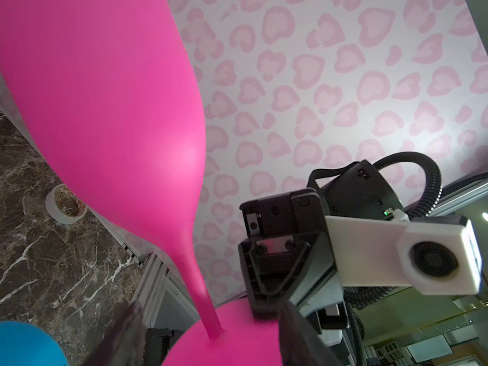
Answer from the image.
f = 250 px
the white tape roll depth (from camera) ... 0.559 metres.
